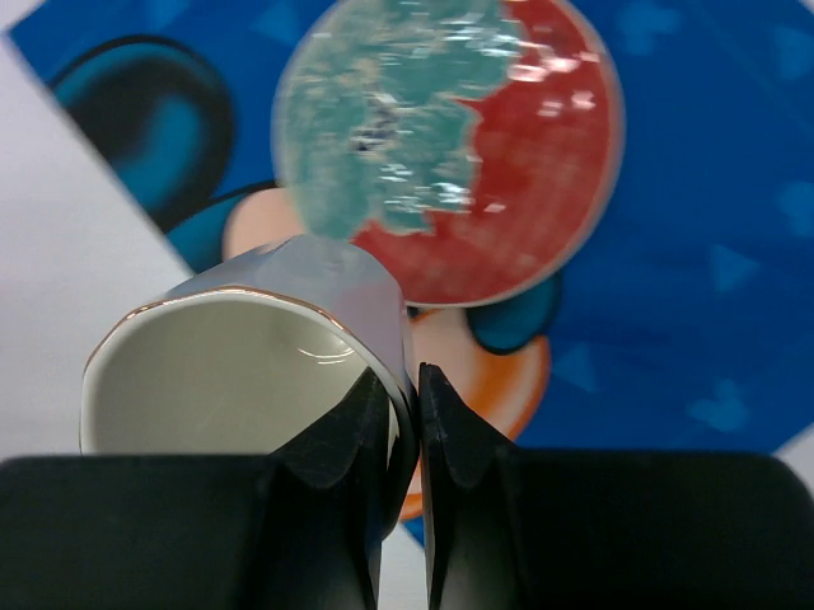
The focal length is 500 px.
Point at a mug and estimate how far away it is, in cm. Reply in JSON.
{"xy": [227, 365], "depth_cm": 16.9}
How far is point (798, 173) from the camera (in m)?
0.31
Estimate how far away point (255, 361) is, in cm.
18.5
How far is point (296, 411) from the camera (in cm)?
19.1
